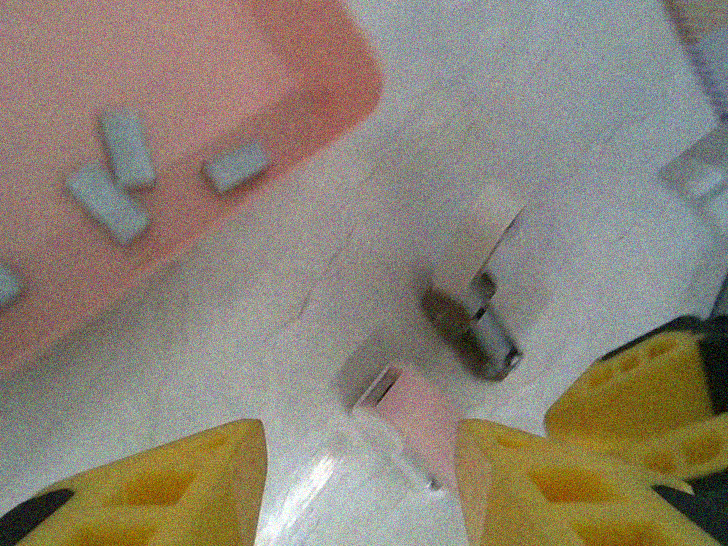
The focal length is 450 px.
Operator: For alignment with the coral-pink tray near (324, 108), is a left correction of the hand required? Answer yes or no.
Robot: Yes.
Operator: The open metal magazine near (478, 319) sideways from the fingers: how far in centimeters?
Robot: Something like 5.6 cm right.
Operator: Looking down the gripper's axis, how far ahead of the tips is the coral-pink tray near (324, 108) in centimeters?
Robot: 14.0 cm.
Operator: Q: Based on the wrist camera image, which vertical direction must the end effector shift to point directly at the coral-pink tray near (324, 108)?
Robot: Up, toward the coral-pink tray near (324, 108).
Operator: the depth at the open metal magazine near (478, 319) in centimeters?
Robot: The depth is 20.9 cm.
